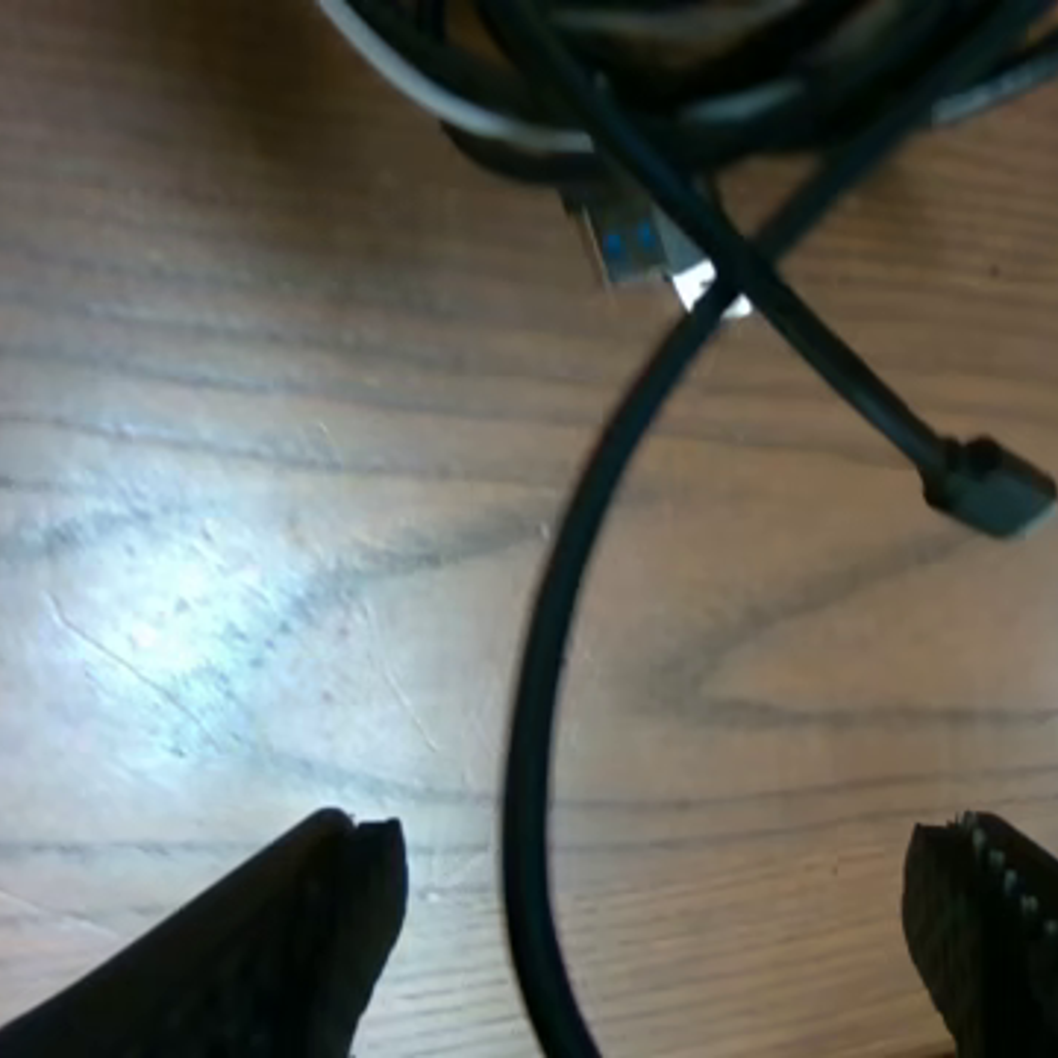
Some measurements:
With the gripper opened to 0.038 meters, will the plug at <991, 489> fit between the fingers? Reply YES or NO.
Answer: YES
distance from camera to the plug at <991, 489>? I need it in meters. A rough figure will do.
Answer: 0.22 meters
